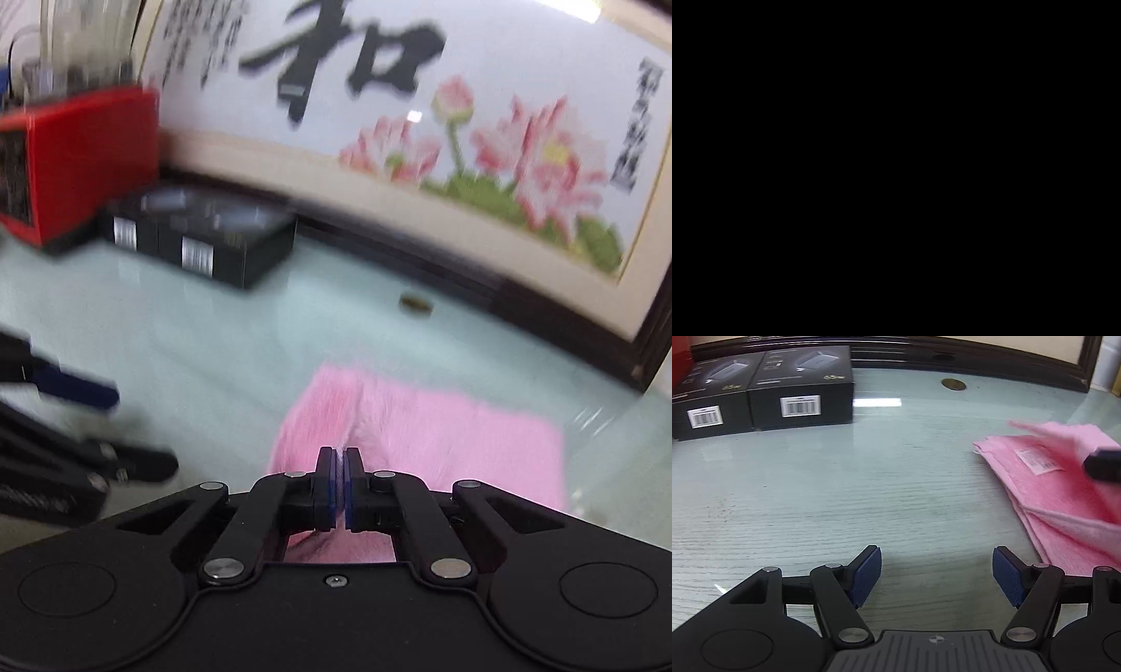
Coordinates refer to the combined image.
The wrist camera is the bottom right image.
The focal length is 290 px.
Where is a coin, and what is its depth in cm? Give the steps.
Location: (953, 384)
Edges: (941, 381), (966, 388)
Apparent size = sqrt((966 - 941)^2 + (388 - 381)^2) = 26 px
Real size: about 3.5 cm
Distance from the camera = focal length * real size / apparent size = 290 * 3.5 / 26 = 39.0 cm
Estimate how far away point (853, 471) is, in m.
0.23
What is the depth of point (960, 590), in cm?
17.5
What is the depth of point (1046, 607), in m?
0.07
